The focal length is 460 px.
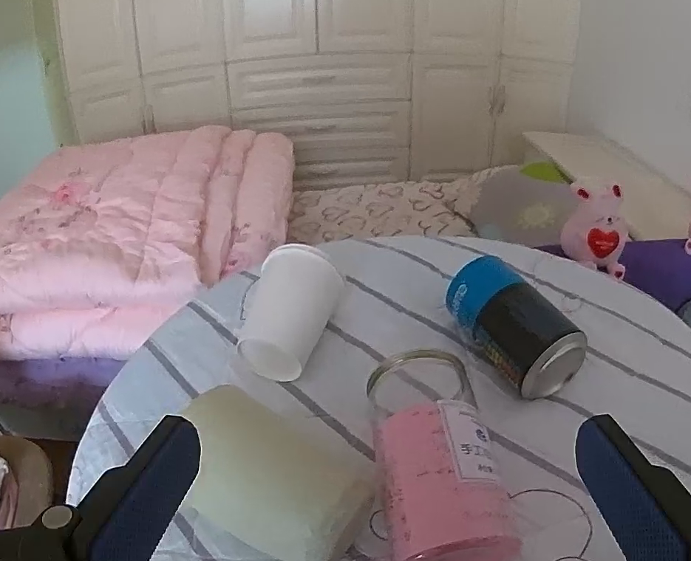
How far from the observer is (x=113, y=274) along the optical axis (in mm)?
794

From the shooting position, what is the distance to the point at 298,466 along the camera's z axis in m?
0.214

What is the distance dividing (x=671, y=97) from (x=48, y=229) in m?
1.904

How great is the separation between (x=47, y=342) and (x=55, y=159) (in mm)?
957

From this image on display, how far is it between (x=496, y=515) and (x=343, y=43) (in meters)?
1.905

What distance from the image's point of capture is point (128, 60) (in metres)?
1.693

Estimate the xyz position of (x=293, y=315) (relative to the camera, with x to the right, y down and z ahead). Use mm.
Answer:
(-38, 26, 335)

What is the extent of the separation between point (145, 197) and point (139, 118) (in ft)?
3.482

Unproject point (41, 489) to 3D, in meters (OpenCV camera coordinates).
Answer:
(-0.484, 0.318, 0.540)

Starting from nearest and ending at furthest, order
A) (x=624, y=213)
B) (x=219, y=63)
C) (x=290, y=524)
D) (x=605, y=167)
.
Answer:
1. (x=290, y=524)
2. (x=624, y=213)
3. (x=605, y=167)
4. (x=219, y=63)

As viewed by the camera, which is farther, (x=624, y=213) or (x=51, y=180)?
(x=51, y=180)

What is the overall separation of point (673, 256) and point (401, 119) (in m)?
1.458

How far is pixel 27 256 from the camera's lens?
2.666 ft

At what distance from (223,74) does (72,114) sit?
30.96 inches

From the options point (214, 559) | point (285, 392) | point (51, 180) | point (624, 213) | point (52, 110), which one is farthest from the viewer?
point (52, 110)

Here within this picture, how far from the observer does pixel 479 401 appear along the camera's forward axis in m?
0.316

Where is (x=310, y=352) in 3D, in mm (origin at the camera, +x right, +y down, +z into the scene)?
(-27, 55, 347)

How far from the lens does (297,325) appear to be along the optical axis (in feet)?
1.094

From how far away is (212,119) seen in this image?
6.170 feet

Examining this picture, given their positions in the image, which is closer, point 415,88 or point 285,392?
point 285,392

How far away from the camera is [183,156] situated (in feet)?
4.130

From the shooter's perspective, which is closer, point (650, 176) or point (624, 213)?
point (624, 213)

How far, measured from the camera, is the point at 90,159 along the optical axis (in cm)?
133.2
